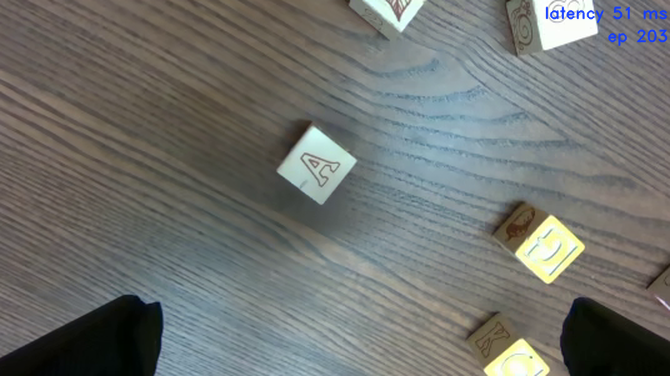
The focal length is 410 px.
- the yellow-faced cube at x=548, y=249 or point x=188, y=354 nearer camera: yellow-faced cube at x=548, y=249
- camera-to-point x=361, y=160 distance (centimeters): 23.8
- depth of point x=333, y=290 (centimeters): 25.4
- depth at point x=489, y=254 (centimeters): 25.2
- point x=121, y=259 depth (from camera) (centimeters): 24.5
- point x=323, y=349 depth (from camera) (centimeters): 26.2
